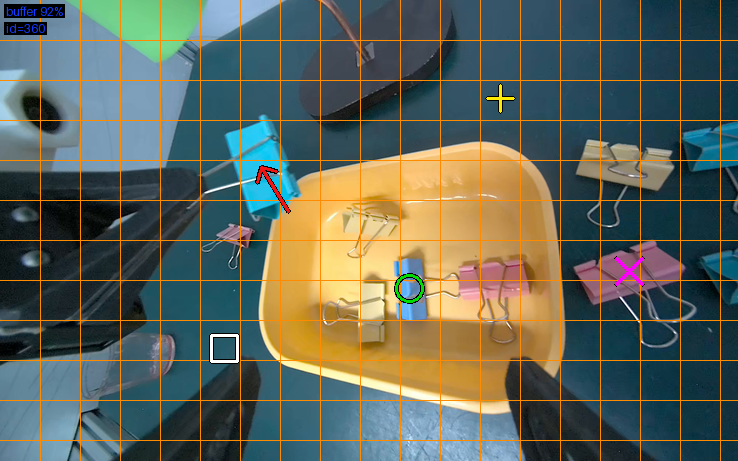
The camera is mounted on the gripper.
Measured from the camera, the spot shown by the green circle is 0.244 metres away.
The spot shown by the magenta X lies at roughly 0.178 metres from the camera.
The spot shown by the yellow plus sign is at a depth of 0.263 metres.
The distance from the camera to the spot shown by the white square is 0.362 metres.
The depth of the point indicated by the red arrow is 0.139 metres.
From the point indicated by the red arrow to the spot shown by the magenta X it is 0.248 metres.
